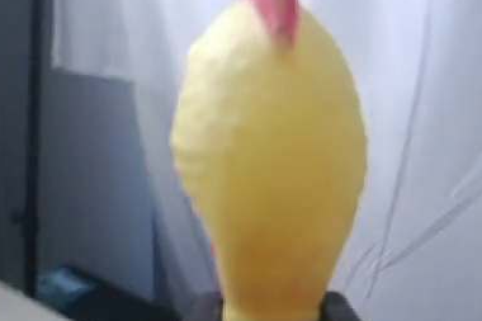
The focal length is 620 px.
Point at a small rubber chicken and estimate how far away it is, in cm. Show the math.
Pixel: (269, 142)
Opposite edges: (204, 222), (357, 200)
Apparent size = √((357 − 204)² + (222 − 200)²) = 155 px
True size ≈ 2.6 cm
Distance from the camera = focal length × true size / apparent size = 620 × 2.6 / 155 = 10.4 cm
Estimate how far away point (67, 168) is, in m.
1.277
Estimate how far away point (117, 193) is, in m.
1.190
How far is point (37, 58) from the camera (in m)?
1.229
